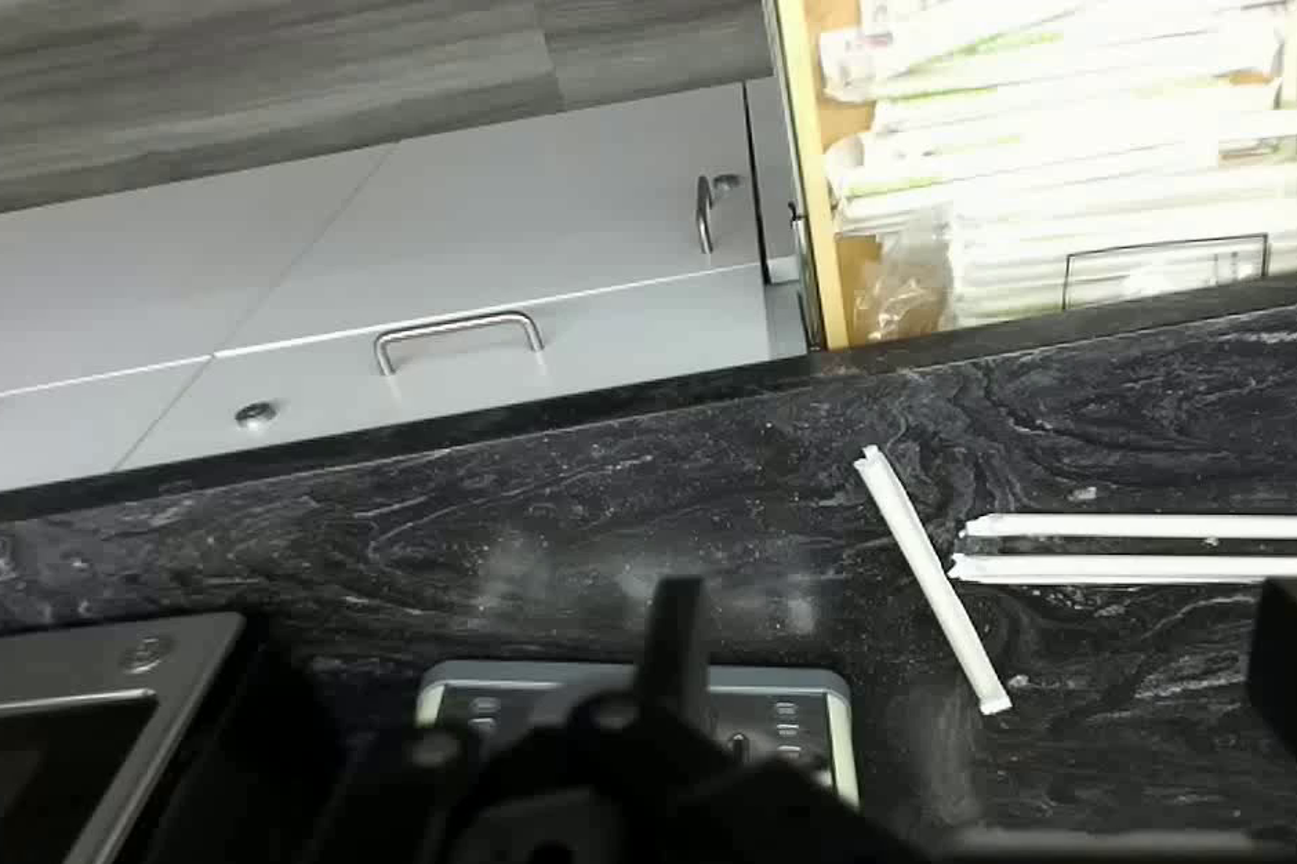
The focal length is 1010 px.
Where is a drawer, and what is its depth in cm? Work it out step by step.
Position in the image: (682, 326)
Edges: (169, 412), (763, 310)
Size in pixels = √((763 - 169)² + (412 - 310)²) = 603 px
Physical size ≈ 41.5 cm
Distance from the camera = focal length × physical size / size in pixels = 1010 × 41.5 / 603 = 69.5 cm
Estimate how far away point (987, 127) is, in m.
0.605
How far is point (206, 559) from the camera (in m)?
0.602
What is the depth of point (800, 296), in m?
0.671
